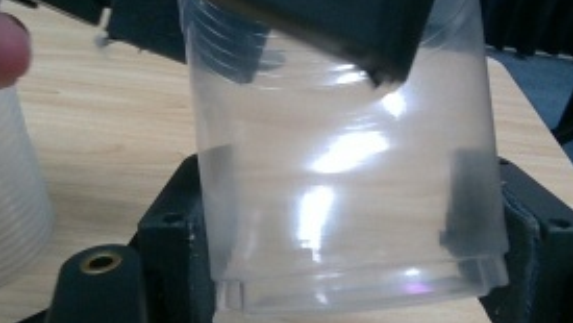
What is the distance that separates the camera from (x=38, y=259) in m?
0.219

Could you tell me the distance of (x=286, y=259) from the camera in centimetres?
7.0

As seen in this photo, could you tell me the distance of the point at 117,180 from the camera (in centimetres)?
27.1

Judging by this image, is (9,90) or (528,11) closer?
(9,90)

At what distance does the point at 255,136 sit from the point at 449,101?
3.0cm

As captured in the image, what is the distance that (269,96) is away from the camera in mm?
69

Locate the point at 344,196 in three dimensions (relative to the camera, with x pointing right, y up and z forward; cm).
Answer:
(0.9, -0.5, 6.9)

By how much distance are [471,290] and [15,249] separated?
8.02 inches

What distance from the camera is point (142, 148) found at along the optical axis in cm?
29.7

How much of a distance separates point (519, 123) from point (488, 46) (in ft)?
6.484

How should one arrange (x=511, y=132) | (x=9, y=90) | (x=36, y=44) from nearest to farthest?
1. (x=9, y=90)
2. (x=511, y=132)
3. (x=36, y=44)

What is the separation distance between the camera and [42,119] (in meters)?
0.315

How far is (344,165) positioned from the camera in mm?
69

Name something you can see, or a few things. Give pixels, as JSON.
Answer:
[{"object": "clear plastic cup", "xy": [346, 157]}]

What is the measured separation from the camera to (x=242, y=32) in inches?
2.72

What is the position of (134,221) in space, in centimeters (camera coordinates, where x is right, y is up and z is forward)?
(-8.1, -3.2, 24.4)

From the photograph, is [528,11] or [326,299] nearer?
[326,299]
